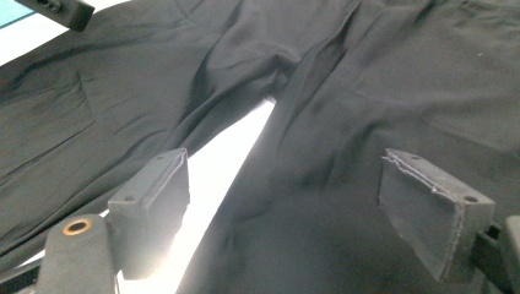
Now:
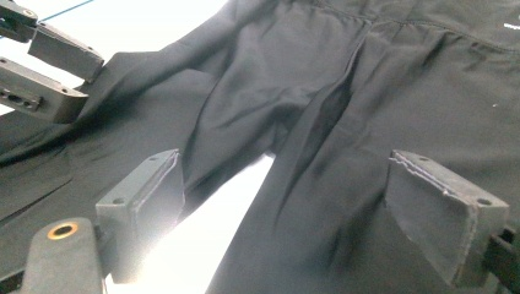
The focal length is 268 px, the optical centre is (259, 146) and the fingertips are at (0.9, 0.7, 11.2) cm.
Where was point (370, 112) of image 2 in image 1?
[365, 63]
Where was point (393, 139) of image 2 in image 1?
[384, 85]
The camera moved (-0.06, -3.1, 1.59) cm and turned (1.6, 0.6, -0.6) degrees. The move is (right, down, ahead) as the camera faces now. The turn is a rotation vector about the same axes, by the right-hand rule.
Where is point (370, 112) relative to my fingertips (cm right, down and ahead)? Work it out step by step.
Match in image 1: (365, 63)
Lens distortion: small
Without the rotation = (365, 63) rotated by (-1.6, -0.6, 0.6) degrees = (362, 73)
Shift in y = 73 − 112 = -39 px
Pixels from centre = 73 − 146 = -73 px
Depth = (focal length × move down − pixels from centre × move ahead) ÷ shift = (268 × (-3.1) − (-73) × 1.59) ÷ (-39) = (-830.8 − (-116.07)) ÷ (-39) = -714.73 ÷ (-39) = 18.3 cm
Right of the camera = (x − centre x) × depth ÷ focal length = (370 − 259) × 18.3 ÷ 268 = 7.6 cm
Down from the camera = (y − centre y) × depth ÷ focal length = (112 − 146) × 18.3 ÷ 268 = -2.3 cm
Offset = (right, down, depth) − fingertips = (7.6, -2.3, 18.3) − (0.9, 0.7, 11.2) = (6.7, -3.0, 7.1) cm
Is that point where the fingertips would close? no
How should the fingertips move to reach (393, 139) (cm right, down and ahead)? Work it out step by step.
Match in image 1: (384, 85)
Lens distortion: small
Without the rotation = (384, 85) rotated by (-1.6, -0.6, 0.6) degrees = (380, 94)
Shift in y = 94 − 139 = -45 px
Pixels from centre = 94 − 146 = -52 px
Depth = (focal length × move down − pixels from centre × move ahead) ÷ shift = (268 × (-3.1) − (-52) × 1.59) ÷ (-45) = (-830.8 − (-82.68)) ÷ (-45) = -748.12 ÷ (-45) = 16.6 cm
Right of the camera = (x − centre x) × depth ÷ focal length = (393 − 259) × 16.6 ÷ 268 = 8.3 cm
Down from the camera = (y − centre y) × depth ÷ focal length = (139 − 146) × 16.6 ÷ 268 = -0.4 cm
Offset = (right, down, depth) − fingertips = (8.3, -0.4, 16.6) − (0.9, 0.7, 11.2) = (7.4, -1.1, 5.4) cm
Is that point where the fingertips would close? no
